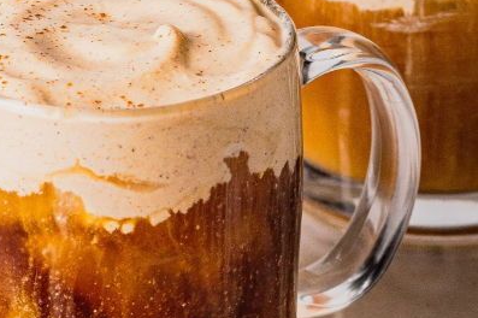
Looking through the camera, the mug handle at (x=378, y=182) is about 59.8cm away.
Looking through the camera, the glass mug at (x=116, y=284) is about 53.2cm away.
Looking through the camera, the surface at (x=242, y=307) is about 54.8cm away.
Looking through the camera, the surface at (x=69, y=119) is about 52.0cm away.
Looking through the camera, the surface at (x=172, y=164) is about 52.5cm away.
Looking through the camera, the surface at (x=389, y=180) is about 59.5cm away.
